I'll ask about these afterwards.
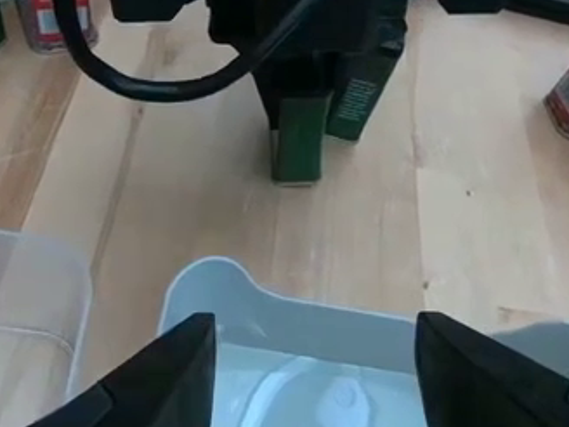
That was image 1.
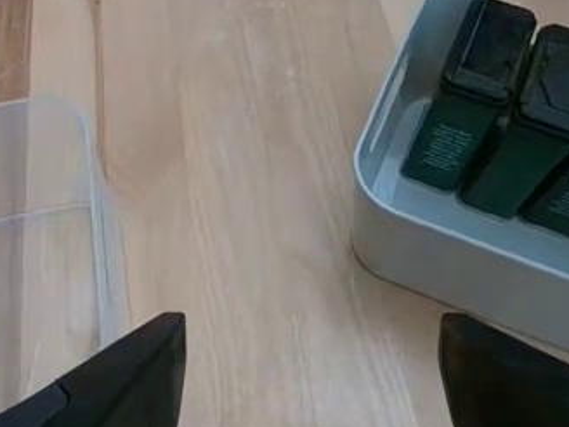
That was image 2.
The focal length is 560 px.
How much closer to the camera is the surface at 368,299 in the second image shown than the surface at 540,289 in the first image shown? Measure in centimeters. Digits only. 7.1
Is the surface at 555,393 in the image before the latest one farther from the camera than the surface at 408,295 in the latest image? no
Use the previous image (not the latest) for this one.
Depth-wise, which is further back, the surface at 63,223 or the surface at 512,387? surface at 63,223
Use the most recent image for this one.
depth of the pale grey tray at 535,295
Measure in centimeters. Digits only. 23.7
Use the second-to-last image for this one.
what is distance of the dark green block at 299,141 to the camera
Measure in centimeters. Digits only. 32.7
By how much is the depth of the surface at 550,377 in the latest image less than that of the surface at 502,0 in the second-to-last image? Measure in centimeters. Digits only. 18.5
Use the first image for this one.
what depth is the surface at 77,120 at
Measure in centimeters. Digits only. 35.1
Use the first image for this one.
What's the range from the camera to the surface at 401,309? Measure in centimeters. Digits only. 32.9
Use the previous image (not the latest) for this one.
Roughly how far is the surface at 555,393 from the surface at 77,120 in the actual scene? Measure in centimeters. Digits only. 33.5
